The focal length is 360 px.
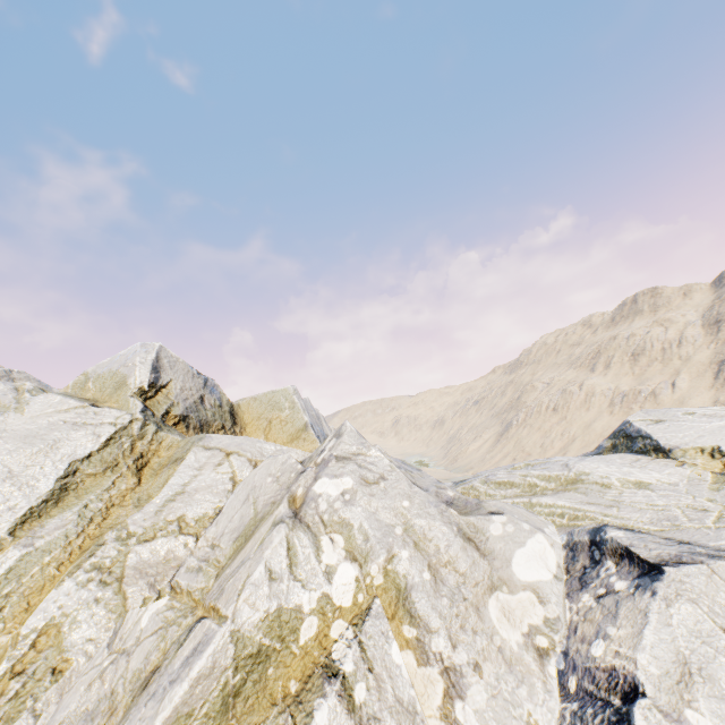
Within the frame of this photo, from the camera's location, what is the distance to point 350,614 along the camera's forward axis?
500 centimetres

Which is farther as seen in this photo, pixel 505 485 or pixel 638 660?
pixel 505 485

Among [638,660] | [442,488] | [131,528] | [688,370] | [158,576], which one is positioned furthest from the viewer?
[688,370]

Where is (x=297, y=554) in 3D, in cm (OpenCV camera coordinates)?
(-96, 282, 533)

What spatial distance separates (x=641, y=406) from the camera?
55.1 m

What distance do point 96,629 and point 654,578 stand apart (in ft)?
32.9

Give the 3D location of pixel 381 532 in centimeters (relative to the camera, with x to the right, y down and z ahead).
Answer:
(29, 265, 564)

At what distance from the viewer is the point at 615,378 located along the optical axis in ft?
227

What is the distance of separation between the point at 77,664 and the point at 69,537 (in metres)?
2.93

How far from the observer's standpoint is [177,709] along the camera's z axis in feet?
13.3

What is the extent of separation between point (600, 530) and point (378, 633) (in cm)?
411

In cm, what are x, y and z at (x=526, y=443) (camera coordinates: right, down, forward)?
(3011, 1490, 6669)

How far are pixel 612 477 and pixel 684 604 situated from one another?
843cm

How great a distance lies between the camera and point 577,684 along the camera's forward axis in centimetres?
451

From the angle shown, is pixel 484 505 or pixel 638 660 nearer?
pixel 638 660

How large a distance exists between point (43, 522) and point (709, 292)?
111466mm

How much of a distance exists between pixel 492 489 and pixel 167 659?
473 inches

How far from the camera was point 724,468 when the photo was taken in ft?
36.4

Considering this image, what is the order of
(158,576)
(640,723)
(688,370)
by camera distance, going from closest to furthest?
(640,723), (158,576), (688,370)

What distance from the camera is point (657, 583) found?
454 cm

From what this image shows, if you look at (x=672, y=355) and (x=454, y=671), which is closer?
(x=454, y=671)

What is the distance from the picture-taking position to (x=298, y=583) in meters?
4.96

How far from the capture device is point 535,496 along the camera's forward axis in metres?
12.5
